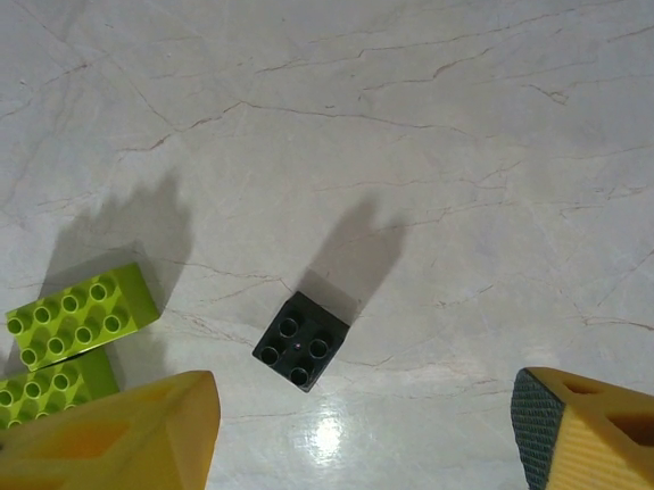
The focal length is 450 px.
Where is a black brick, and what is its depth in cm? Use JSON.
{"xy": [301, 341], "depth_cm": 19.9}
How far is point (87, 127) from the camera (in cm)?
22.2
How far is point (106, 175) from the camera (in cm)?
22.4
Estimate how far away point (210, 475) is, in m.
0.234
